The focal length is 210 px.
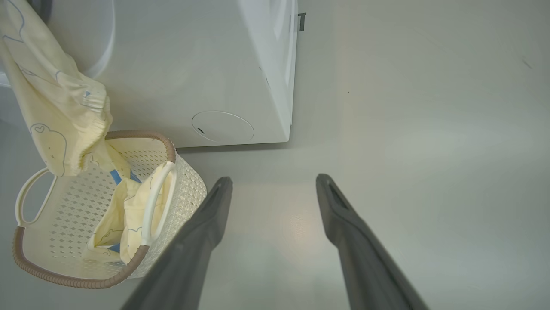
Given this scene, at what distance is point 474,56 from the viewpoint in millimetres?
394

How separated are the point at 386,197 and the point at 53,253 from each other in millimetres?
554

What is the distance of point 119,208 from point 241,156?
23.8cm

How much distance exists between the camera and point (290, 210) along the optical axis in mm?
352

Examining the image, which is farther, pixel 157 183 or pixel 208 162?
pixel 208 162

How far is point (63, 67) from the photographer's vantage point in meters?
0.24

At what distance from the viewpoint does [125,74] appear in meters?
0.26

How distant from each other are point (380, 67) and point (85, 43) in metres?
0.49

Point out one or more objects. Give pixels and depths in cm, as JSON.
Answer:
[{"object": "white washing machine", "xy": [193, 64], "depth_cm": 24.0}]

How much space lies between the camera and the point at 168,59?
0.24 meters

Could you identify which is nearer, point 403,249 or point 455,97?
point 403,249

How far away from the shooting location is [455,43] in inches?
16.50

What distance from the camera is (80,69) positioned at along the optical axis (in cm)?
28.5

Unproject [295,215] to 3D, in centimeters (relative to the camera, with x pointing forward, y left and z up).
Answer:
(34.6, -3.6, -10.3)

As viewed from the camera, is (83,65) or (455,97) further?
(455,97)

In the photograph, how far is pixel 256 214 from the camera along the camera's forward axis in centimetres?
36.5

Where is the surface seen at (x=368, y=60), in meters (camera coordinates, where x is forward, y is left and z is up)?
(0.455, -0.207, 0.201)

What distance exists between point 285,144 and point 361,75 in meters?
0.22
